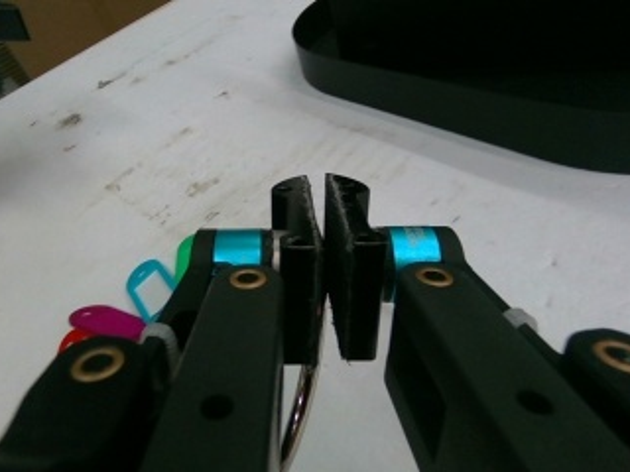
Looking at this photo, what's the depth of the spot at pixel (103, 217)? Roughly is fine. Approximately 10 in
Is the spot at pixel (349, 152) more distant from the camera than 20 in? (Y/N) N
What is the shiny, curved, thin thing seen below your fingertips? It looks like a piece of metal wire or part of a metal ring.
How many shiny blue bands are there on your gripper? There are two shiny blue bands, one on each side.
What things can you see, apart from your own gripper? Colorful plastic pieces, a curved metal wire, a black tray-like object, a scuffed white surface
